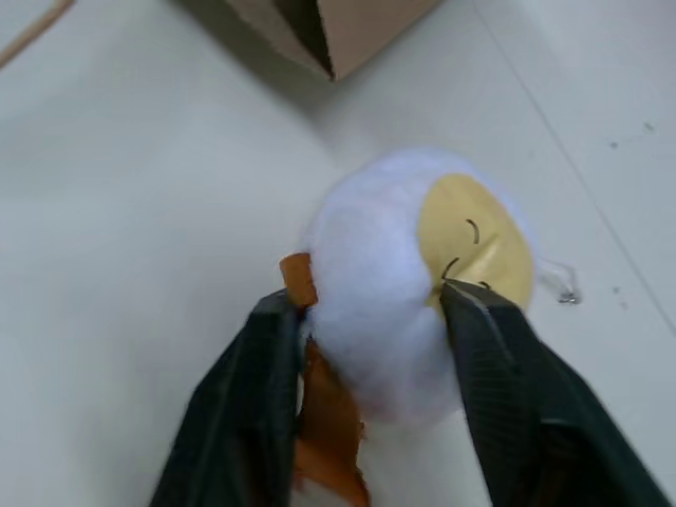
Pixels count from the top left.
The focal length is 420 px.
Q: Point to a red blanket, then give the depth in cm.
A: I can't tell, because I don't see any red blanket.
